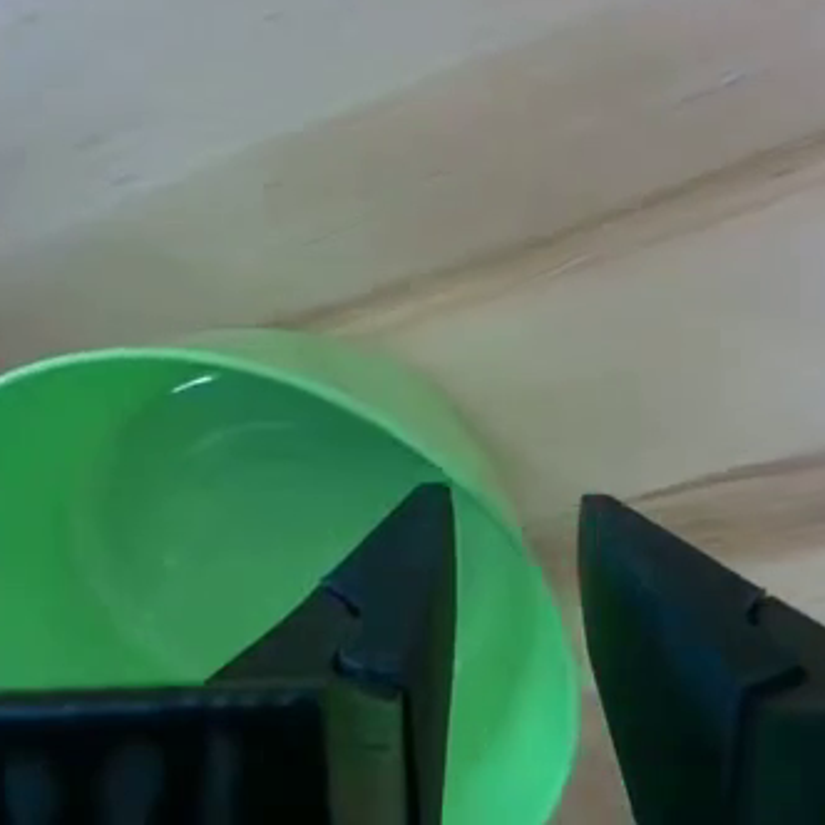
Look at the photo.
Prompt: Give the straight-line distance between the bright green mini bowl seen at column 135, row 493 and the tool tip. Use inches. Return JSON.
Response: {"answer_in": 3.6}

